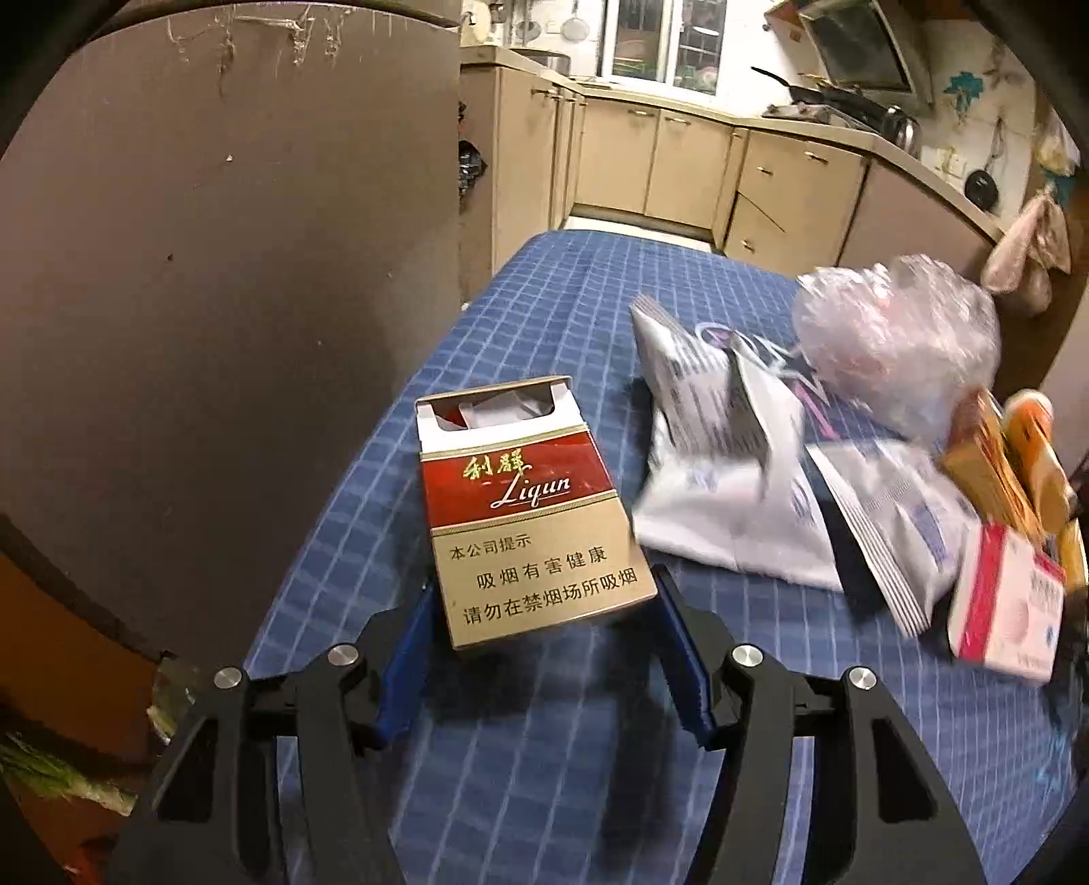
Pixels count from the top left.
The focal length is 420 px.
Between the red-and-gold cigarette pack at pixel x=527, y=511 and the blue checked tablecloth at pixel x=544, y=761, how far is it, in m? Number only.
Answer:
0.071
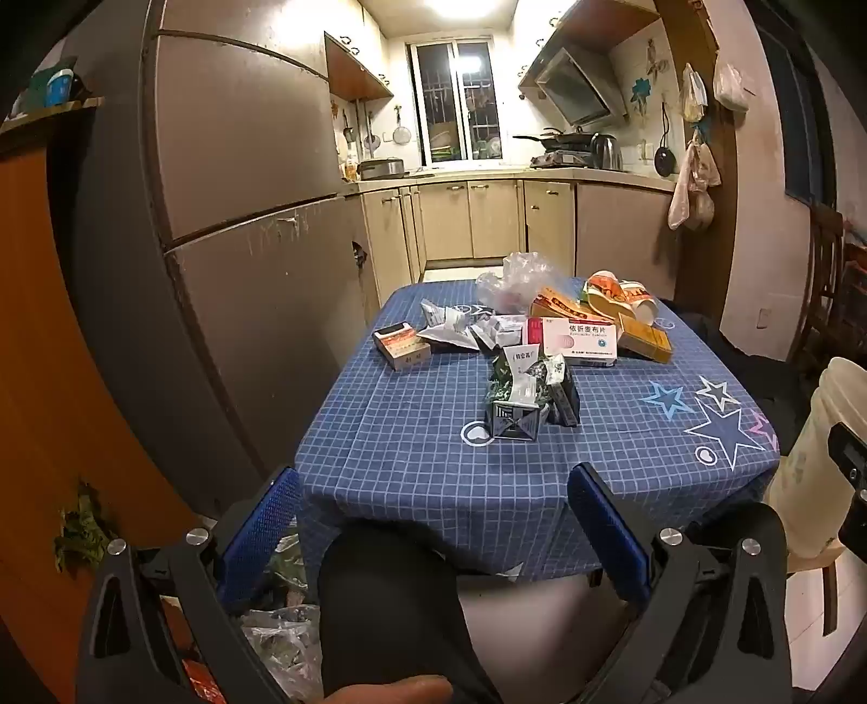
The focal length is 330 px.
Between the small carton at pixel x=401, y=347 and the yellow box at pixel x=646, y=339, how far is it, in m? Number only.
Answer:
0.342
